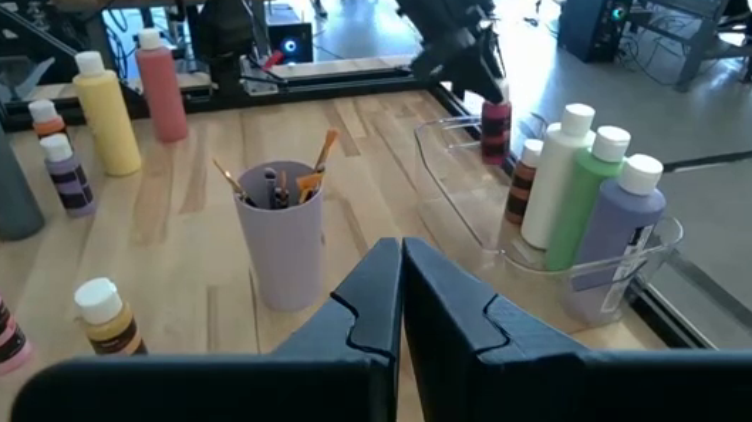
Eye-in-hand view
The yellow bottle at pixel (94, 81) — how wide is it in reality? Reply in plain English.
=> The real-world width of the yellow bottle at pixel (94, 81) is close to 4.8 centimetres.
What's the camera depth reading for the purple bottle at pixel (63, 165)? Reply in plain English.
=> The distance between the camera and the purple bottle at pixel (63, 165) comes out to 51.1 centimetres.
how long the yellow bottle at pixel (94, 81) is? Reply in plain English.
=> The real-world length of the yellow bottle at pixel (94, 81) comes to approximately 16.4 centimetres.
